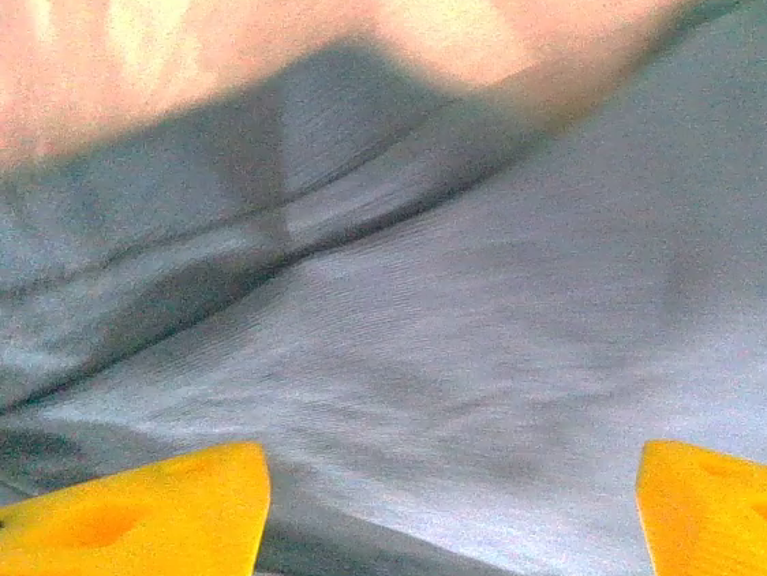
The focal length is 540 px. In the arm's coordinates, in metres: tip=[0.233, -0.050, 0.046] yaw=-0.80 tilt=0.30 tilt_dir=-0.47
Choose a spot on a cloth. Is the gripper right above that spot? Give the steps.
Cloth: at (347, 268)
Going straight down, the gripper lands at: (408, 370)
Error right in the picture ≈ -0.012 m
Error up in the picture ≈ 0.027 m
Picture right, in the arm's axes = (cos(yaw), sin(yaw)) = (cos(-0.80), sin(-0.80)) = (0.697, -0.717)
Picture up, in the arm's axes = (-sin(yaw), cos(yaw)) = (0.717, 0.697)
Move = error right × picture right + error up × picture up = -0.012 × (0.697, -0.717) + 0.027 × (0.717, 0.697) = (0.011, 0.027) m
Goal = tip + move = (0.233, -0.050) + (0.011, 0.027) = (0.244, -0.023) m
Length of the move = √(0.011² + 0.027²) = 0.029 m
Lined up (within 0.02 m)? 0.029 ≥ 0.02, so no
